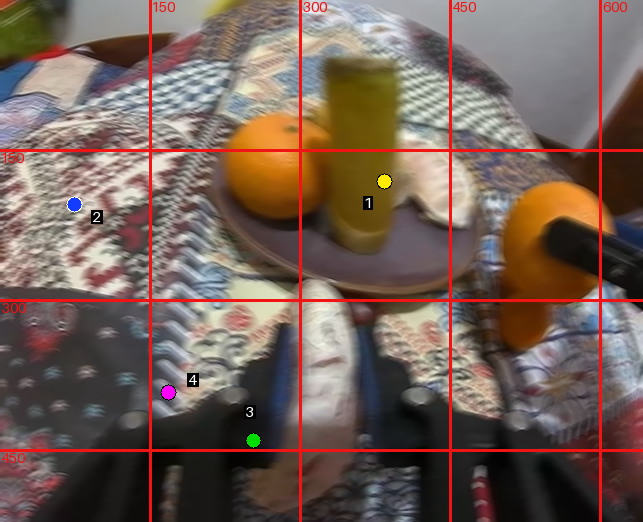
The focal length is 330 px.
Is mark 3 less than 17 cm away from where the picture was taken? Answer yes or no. yes
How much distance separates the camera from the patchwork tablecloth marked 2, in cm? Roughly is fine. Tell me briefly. 17 cm from the camera.
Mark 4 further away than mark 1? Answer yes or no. no
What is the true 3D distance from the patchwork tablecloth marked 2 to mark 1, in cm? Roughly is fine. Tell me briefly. Estimated: 19 cm.
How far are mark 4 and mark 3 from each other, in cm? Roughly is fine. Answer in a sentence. I'd say 8 cm.
